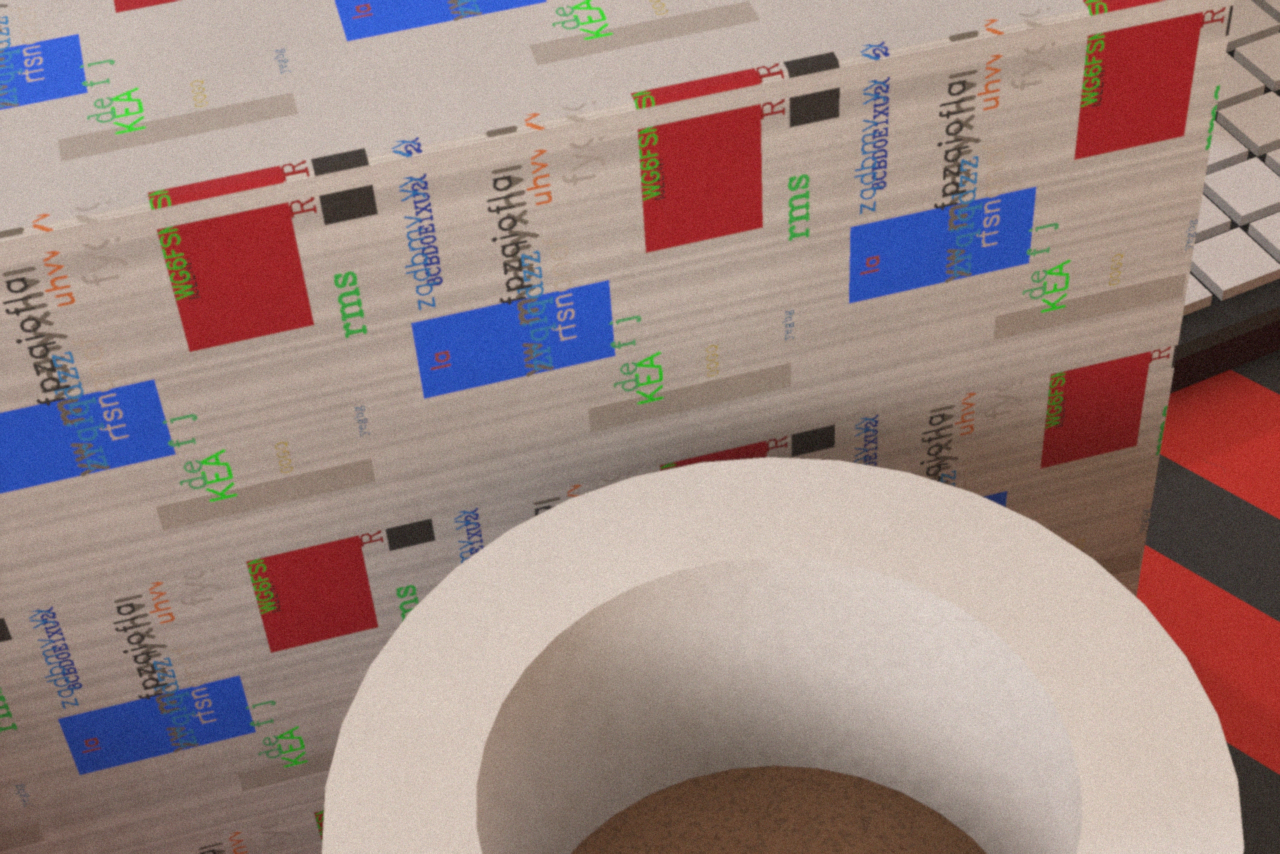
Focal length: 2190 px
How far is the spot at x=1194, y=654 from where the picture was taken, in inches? Around 17.1 inches
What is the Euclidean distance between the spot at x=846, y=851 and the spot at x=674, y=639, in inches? Around 1.7 inches
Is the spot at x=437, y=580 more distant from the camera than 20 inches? Nope
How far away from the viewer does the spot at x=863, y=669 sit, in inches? Around 12.4 inches
